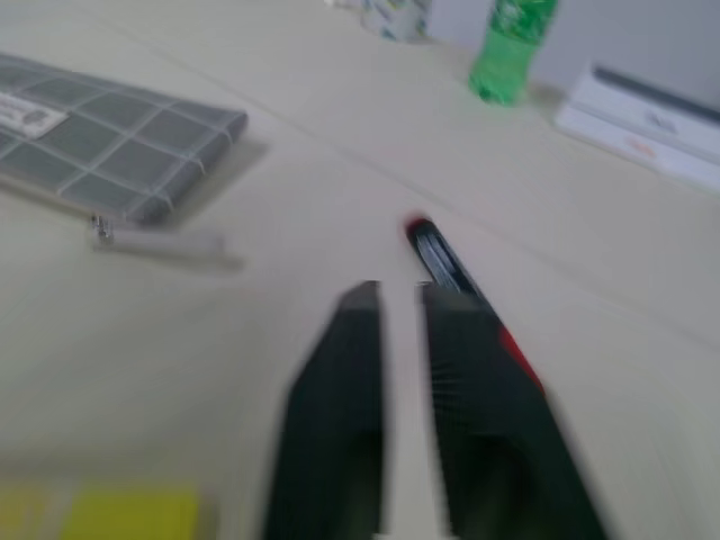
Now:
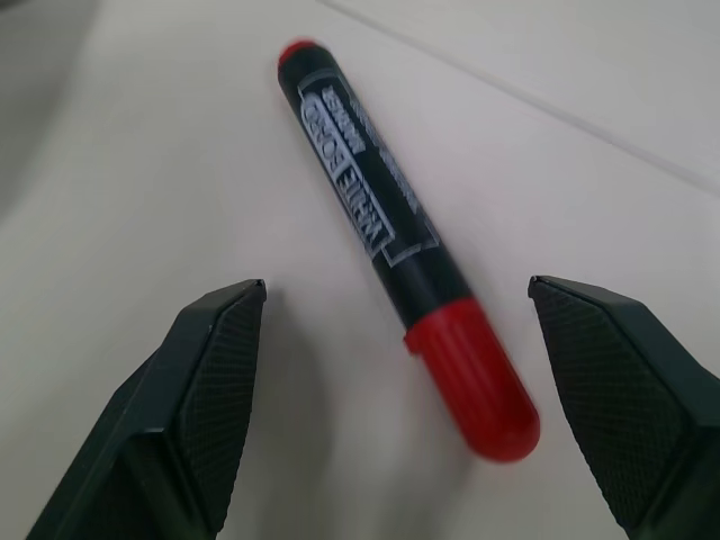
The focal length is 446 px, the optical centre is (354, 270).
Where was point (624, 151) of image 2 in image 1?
[581, 272]
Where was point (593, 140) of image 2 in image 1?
[563, 265]
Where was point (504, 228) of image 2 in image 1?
[515, 302]
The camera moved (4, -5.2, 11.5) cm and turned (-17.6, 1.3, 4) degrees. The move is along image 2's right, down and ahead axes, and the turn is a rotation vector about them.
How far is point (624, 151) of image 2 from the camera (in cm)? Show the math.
In image 1: (581, 272)
Lens distortion: small
With the camera's turn undone = (581, 272) rotated by (17.6, -1.3, -4) degrees = (575, 115)
Disparity in x = 575 - 624 = -49 px
Pixels from centre = 575 - 354 = 221 px
Depth = (focal length × move right - pixels from centre × move ahead) / disparity = (446 × 4 - 221 × 11.5) / (-49) = (1784 - 2541.5) / (-49) = -757.5 / (-49) = 15.5 cm
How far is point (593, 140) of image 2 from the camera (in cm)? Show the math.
In image 1: (563, 265)
Lens distortion: small
With the camera's turn undone = (563, 265) rotated by (17.6, -1.3, -4) degrees = (557, 109)
Disparity in x = 557 - 593 = -36 px
Pixels from centre = 557 - 354 = 203 px
Depth = (focal length × move right - pixels from centre × move ahead) / disparity = (446 × 4 - 203 × 11.5) / (-36) = (1784 - 2334.5) / (-36) = -550.5 / (-36) = 15.3 cm
